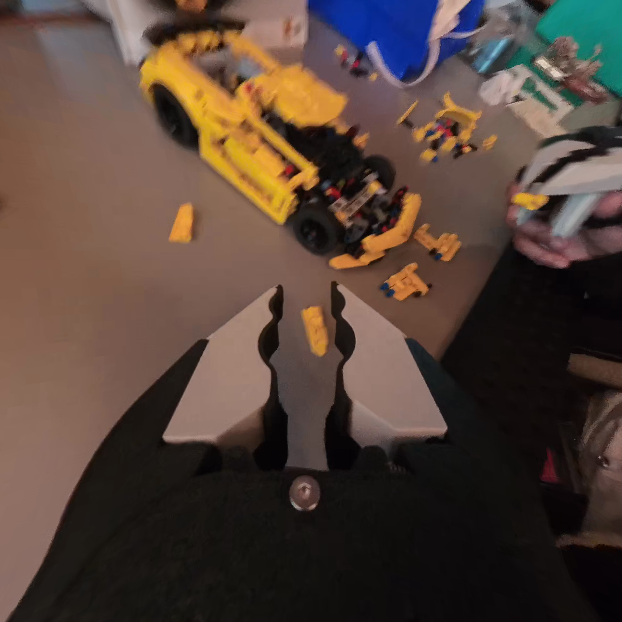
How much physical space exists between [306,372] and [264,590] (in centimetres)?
15.4

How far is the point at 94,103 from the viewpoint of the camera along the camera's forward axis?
238 mm

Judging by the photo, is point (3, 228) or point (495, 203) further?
point (495, 203)

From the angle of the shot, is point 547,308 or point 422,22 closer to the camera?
point 547,308

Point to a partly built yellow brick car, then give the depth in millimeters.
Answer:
(270,151), 206 millimeters

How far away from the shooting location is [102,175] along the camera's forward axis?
21.1cm

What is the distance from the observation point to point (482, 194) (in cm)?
36.8

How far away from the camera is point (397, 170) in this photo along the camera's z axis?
13.09 inches

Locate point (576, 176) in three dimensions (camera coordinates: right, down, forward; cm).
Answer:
(17.7, -9.0, 17.4)

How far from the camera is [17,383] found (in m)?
0.144

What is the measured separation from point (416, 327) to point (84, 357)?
248 mm

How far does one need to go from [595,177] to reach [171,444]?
0.907 ft

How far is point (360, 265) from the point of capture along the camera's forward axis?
0.249 metres

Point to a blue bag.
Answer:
[386, 36]

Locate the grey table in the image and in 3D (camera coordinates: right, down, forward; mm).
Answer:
[100, 303], at (-139, -5, 172)

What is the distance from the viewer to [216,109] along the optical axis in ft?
0.664

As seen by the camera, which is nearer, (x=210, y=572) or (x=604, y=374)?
(x=210, y=572)

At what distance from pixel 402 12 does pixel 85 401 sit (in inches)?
23.52

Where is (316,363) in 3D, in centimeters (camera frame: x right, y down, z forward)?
(0.4, 4.0, 19.8)

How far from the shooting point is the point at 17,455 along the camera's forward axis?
0.436 feet
